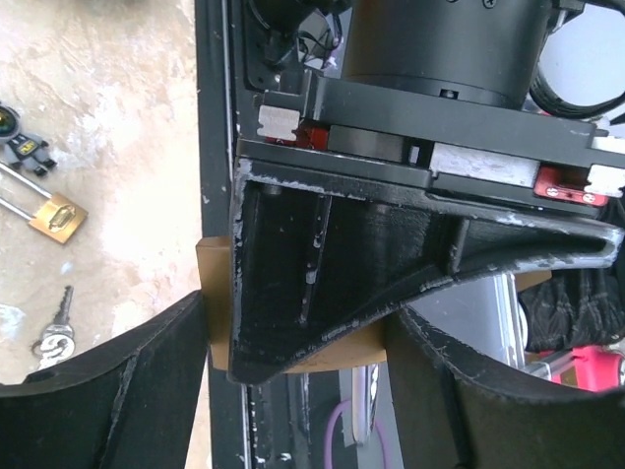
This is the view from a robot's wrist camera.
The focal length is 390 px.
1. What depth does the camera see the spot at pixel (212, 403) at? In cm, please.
34.2 cm
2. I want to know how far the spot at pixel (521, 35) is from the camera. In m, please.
0.097 m
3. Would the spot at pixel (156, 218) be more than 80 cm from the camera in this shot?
no
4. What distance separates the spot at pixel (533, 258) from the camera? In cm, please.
9.7 cm
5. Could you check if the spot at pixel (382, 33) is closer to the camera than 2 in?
no
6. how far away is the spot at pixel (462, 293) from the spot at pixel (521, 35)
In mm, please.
564 mm
